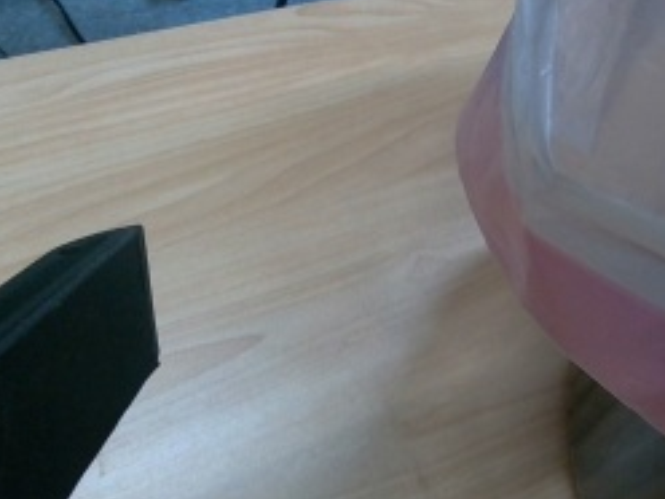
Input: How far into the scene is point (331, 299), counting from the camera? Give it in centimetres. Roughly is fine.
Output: 24 cm
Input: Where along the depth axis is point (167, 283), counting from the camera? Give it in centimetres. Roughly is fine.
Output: 24 cm
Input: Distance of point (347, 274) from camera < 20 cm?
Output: no
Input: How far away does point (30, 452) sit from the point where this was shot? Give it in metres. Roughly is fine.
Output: 0.07 m
